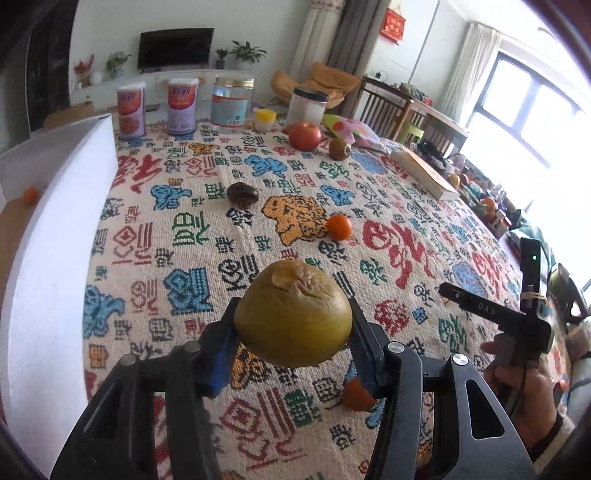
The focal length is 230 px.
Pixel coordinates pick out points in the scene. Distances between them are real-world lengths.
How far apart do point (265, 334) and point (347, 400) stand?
0.125 metres

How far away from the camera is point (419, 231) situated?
0.359m

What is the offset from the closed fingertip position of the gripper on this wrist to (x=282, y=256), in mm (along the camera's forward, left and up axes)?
(125, 11, 22)

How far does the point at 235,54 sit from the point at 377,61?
1616 millimetres

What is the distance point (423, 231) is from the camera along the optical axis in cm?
36.2

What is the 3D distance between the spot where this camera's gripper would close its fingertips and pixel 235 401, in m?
0.099

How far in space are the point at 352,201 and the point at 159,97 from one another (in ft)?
8.912

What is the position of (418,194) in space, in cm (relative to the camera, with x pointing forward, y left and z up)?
(47.0, -29.6, 11.8)

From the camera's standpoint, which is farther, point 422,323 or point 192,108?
point 192,108

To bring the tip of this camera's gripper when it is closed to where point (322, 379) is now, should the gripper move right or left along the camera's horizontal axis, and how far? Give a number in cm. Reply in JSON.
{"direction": "right", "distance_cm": 2.6}

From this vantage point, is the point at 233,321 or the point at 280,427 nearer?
the point at 233,321

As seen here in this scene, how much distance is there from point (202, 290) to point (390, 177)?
467 mm

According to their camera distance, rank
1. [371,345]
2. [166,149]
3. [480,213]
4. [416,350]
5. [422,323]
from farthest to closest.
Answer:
[480,213] > [166,149] > [422,323] > [416,350] > [371,345]

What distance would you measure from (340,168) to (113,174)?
423 millimetres

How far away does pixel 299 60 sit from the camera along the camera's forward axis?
206.6cm

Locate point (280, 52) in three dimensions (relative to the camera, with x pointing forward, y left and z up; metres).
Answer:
(2.073, 0.156, 2.366)

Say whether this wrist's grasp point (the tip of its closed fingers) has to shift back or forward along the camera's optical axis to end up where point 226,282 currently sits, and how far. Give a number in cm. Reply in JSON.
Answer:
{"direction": "forward", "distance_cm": 8.4}

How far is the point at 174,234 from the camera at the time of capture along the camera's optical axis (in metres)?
0.236

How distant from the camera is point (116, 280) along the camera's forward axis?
178 millimetres

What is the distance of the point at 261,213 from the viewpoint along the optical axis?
29.3cm

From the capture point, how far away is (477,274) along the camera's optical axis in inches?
13.09

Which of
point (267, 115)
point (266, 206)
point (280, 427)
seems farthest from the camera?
point (267, 115)

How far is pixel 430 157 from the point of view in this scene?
80.8 centimetres

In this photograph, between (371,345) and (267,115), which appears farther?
(267,115)

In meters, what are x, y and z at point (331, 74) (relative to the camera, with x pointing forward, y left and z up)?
(1.896, -0.408, 1.796)

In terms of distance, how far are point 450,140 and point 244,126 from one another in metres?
3.190

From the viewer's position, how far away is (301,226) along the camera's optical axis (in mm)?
294
